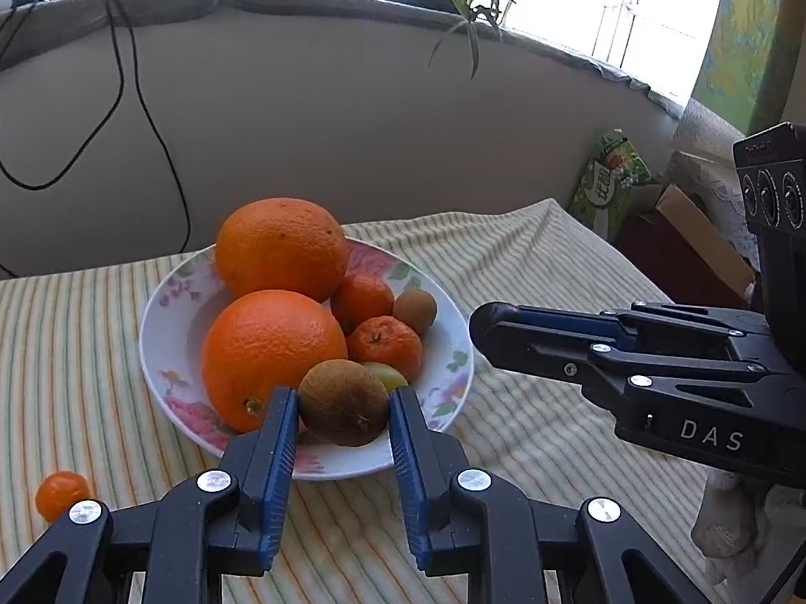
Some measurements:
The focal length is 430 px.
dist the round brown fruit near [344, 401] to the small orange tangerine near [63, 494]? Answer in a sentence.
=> The actual distance between the round brown fruit and the small orange tangerine is close to 14 centimetres.
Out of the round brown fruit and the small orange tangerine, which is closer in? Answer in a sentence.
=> Checking the round brown fruit against the small orange tangerine, the one with less depth is the round brown fruit.
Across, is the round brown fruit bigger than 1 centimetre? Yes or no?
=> yes
